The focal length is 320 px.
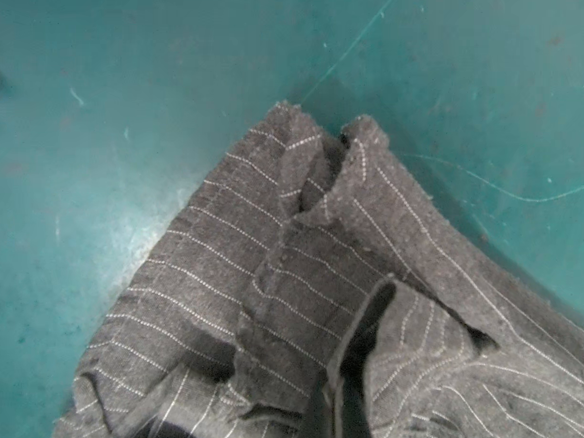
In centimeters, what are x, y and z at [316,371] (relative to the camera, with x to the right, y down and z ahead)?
(1.0, 5.4, 12.3)

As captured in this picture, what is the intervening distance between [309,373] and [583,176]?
0.13 meters

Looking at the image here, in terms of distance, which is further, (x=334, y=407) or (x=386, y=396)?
(x=386, y=396)

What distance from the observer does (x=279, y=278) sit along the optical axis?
0.12 m

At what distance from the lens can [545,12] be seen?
0.337ft

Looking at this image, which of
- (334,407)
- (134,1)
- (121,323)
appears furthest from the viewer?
(121,323)

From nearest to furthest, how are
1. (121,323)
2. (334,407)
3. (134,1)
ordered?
(334,407), (134,1), (121,323)

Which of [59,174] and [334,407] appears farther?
[59,174]

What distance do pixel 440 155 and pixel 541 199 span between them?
0.05 meters

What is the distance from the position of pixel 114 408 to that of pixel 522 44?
0.20 m

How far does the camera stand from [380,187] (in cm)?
10.9

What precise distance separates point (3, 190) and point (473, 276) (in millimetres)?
170

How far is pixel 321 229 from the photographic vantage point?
118mm

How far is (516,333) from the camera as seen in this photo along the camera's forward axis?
116mm

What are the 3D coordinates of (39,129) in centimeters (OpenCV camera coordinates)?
(-8.3, -2.8, 11.9)

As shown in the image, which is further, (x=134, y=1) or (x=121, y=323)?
(x=121, y=323)

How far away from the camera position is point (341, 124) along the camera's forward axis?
0.375ft

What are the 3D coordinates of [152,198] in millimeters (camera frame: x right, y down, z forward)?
(-49, -7, 123)

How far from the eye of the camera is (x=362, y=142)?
104 millimetres

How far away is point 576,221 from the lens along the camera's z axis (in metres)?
0.12

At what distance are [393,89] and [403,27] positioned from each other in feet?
0.06

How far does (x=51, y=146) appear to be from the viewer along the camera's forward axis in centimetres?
12.0
